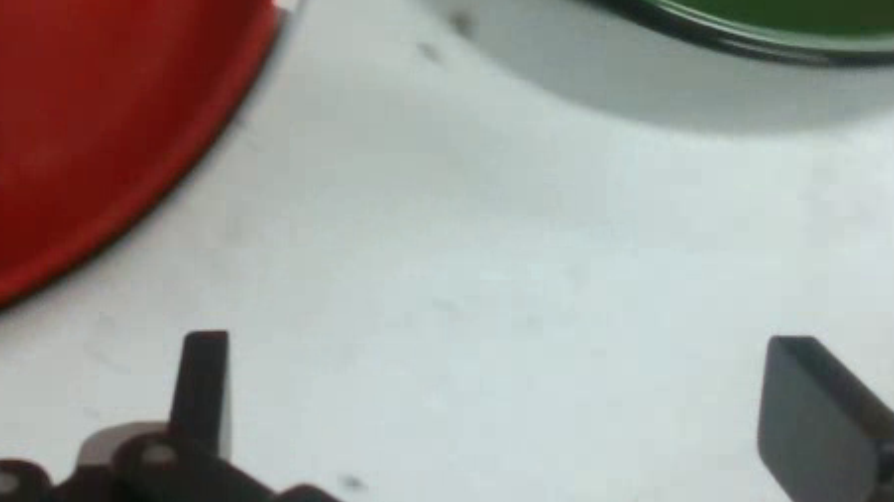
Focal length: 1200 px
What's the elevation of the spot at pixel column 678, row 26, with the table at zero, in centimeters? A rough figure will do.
3

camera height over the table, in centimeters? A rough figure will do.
29

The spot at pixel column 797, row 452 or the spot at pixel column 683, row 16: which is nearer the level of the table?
spot at pixel column 683, row 16

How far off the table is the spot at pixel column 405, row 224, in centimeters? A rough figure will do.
0

